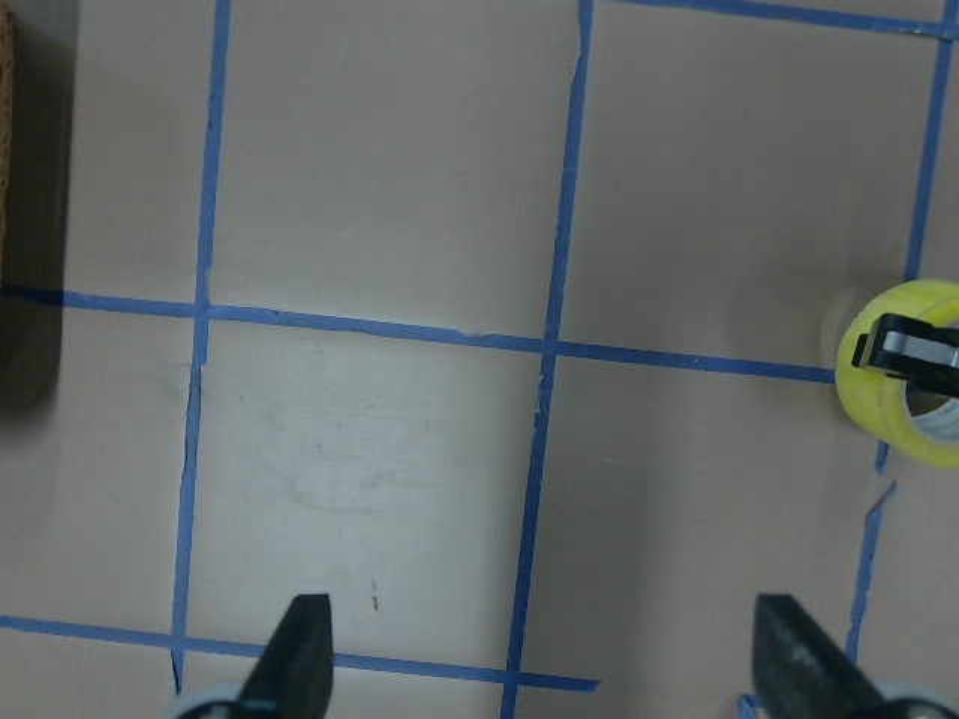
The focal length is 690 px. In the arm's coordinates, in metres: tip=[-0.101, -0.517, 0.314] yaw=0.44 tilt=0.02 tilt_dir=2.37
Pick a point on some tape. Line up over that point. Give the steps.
Tape: pixel (871, 396)
Going straight down, the gripper lands at: (505, 405)
Error right in the image ≈ 0.225 m
Error up in the image ≈ 0.012 m
Image right, in the arm's axes = (cos(yaw), sin(yaw)) = (cos(0.44), sin(0.44)) = (0.905, 0.426)
Image up, in the arm's axes = (-sin(yaw), cos(yaw)) = (-0.426, 0.905)
Move = error right × image right + error up × image up = 0.225 × (0.905, 0.426) + 0.012 × (-0.426, 0.905) = (0.199, 0.107) m
Goal = tip + move = (-0.101, -0.517) + (0.199, 0.107) = (0.098, -0.410) m
Distance to move = √(0.199² + 0.107²) = 0.226 m
Lined up before moving (within 0.02 m)? 0.226 ≥ 0.02, so no
